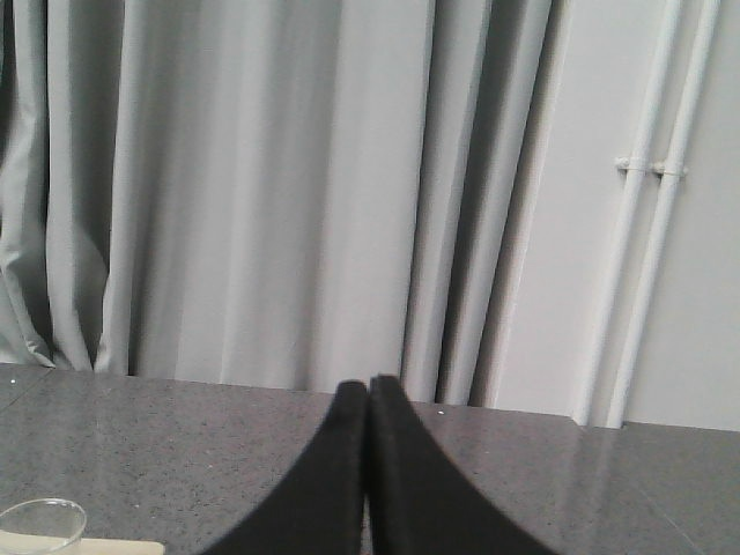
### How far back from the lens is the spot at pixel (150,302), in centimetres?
roughly 72.8 cm

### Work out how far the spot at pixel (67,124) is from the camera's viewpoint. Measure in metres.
roughly 0.633 m

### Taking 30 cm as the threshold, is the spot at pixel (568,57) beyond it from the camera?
yes

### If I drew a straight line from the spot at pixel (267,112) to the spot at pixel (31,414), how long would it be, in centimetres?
roughly 41.1 cm

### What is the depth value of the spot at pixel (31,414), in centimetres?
roughly 59.1 cm

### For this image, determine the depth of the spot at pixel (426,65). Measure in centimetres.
roughly 66.9 cm

